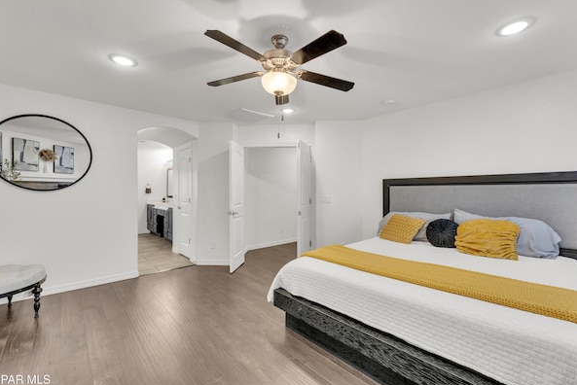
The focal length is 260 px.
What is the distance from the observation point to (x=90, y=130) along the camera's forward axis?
11.4 feet

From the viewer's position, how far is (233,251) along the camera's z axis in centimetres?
398

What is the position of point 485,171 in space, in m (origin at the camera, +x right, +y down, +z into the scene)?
(2.39, -0.25, 3.08)

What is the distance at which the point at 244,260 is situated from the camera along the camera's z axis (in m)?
4.73

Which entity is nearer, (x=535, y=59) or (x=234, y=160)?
(x=535, y=59)

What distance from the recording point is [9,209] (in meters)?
2.98

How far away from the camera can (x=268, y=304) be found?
2853 millimetres

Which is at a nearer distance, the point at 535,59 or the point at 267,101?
the point at 535,59

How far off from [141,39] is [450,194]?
3685mm

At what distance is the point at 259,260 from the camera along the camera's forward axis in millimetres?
4739

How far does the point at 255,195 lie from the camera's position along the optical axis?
18.4 ft

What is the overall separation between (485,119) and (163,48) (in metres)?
3.52

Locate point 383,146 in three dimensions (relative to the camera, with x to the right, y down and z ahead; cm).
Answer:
(150, -73, 402)

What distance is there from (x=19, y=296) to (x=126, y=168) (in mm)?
1842

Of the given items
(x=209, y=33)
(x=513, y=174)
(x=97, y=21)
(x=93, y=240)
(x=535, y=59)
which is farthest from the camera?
(x=93, y=240)

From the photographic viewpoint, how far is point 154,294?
318 centimetres

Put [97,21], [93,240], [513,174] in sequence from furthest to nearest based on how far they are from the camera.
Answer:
[93,240]
[513,174]
[97,21]

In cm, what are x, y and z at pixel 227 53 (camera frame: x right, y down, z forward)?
(-51, -117, 218)

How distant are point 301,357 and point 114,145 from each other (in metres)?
3.59

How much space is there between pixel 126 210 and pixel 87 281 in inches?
39.6

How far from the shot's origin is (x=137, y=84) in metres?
2.86

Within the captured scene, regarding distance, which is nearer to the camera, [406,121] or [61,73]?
[61,73]

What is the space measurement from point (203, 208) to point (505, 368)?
13.6ft
